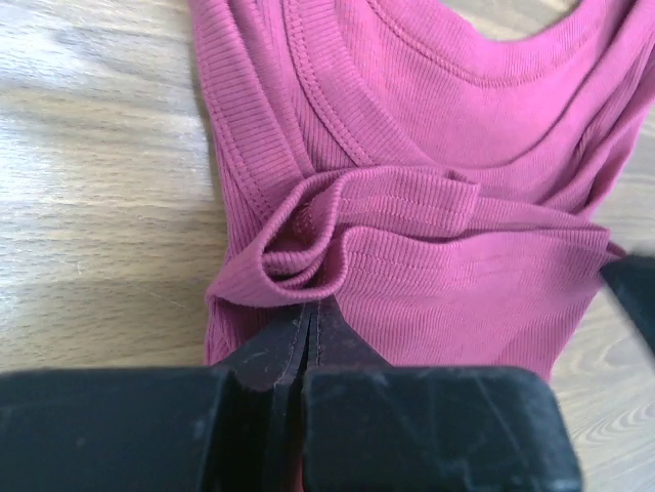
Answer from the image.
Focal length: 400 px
Distance from the jaw tips to the ribbed cloth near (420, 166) along the approach axis?
=> 4.0 centimetres
Is the ribbed cloth within 3 centimetres of the gripper's line of approach?
=> No
